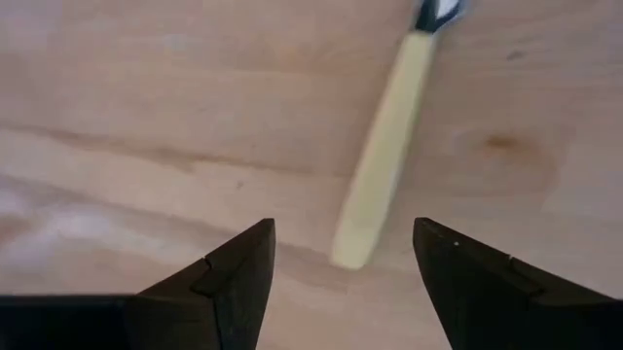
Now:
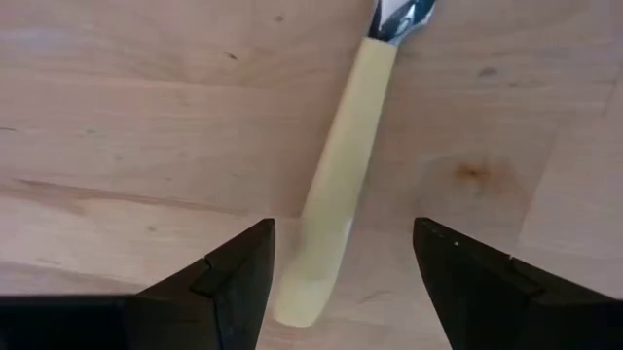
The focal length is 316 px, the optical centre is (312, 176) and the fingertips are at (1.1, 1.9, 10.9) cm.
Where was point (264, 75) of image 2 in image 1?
[331, 62]
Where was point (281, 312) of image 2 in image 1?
[336, 257]
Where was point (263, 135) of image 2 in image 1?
[328, 111]
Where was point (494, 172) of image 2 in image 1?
[521, 141]
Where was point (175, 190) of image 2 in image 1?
[260, 154]
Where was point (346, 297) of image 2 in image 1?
[391, 247]
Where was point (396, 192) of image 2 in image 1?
[435, 159]
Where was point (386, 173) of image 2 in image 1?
[428, 143]
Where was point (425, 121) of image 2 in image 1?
[461, 98]
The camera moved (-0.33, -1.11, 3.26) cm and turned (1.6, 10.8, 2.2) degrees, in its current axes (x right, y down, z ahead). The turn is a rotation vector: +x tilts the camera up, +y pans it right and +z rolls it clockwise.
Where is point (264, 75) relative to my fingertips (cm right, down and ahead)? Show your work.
Match in image 1: (331, 62)
Lens distortion: small
With the camera's turn undone = (331, 62) rotated by (-1.6, -10.8, -2.2) degrees = (267, 72)
Parallax in x = 267 − 264 = 3 px, too small to triangulate
Estimated depth ≈ 10.6 cm
Right of the camera = (x − centre x) × depth / focal length = (264 − 312) × 10.6 / 316 = -1.6 cm
Down from the camera = (y − centre y) × depth / focal length = (75 − 176) × 10.6 / 316 = -3.4 cm
From the fingertips = (right, down, depth) − fingertips = (-1.6, -3.4, 10.6) − (1.1, 1.9, 10.9) = (-2.7, -5.3, -0.3) cm
Would closing now pinch that exact spot? no
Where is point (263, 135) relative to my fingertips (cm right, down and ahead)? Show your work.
Match in image 1: (328, 111)
Lens distortion: small
With the camera's turn undone = (328, 111) rotated by (-1.6, -10.8, -2.2) degrees = (266, 120)
Parallax in y = 120 − 135 = -15 px
Pixels from centre = 120 − 176 = -56 px
Depth = (focal length × move down − pixels from centre × move ahead) / parallax = (316 × (-1.11) − (-56) × 3.26) / (-15) = (-350.76 − (-182.56)) / (-15) = -168.2 / (-15) = 11.2 cm
Right of the camera = (x − centre x) × depth / focal length = (263 − 312) × 11.2 / 316 = -1.7 cm
Down from the camera = (y − centre y) × depth / focal length = (135 − 176) × 11.2 / 316 = -1.5 cm
From the fingertips = (right, down, depth) − fingertips = (-1.7, -1.5, 11.2) − (1.1, 1.9, 10.9) = (-2.8, -3.4, 0.3) cm
Would closing now pinch that exact spot? no
